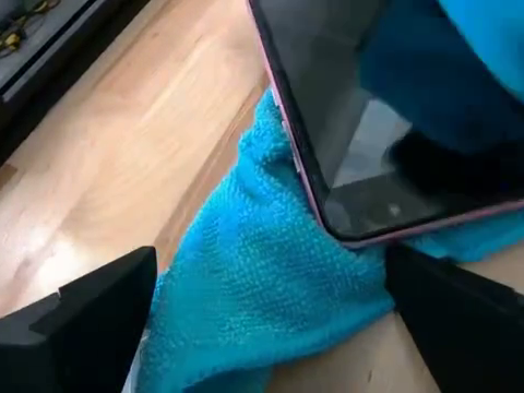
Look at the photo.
1. Judging by the picture, is the phone near x=428, y=154 right of the gripper or left of it?
Right.
2. To put the microfiber cloth near x=268, y=294 where the phone near x=428, y=154 is, should it go right or left in the photo?
Right.
3. In the image, should the phone near x=428, y=154 move up or down to reach the microfiber cloth near x=268, y=294?
Down.
